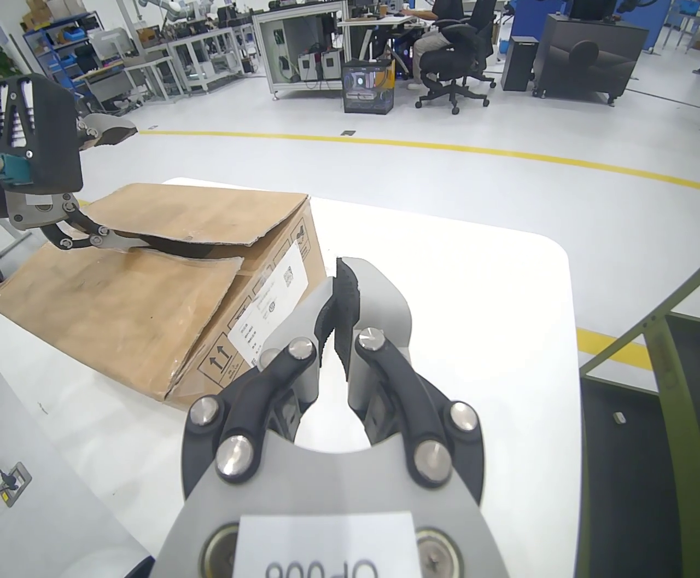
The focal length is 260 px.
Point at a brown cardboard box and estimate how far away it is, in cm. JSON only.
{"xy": [151, 319], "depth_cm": 21.0}
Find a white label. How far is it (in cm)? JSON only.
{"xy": [358, 544], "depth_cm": 4.7}
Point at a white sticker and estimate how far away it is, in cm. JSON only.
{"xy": [244, 331], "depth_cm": 23.7}
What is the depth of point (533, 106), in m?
2.295
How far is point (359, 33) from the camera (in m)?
2.451
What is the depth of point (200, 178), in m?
2.118
